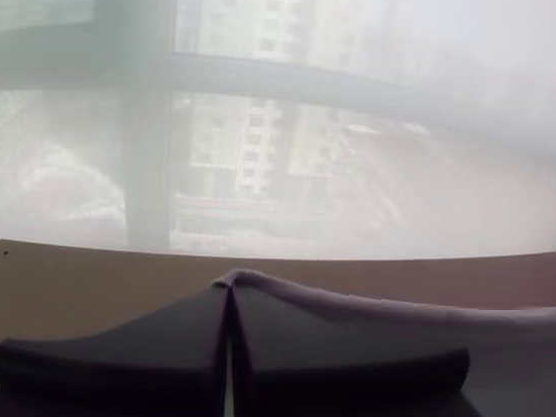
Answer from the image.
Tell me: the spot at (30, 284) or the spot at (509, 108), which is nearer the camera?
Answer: spot at (30, 284)
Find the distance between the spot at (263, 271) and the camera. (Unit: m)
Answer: 0.424
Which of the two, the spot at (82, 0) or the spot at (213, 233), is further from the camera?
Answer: spot at (213, 233)
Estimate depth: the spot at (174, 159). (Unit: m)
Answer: 0.578
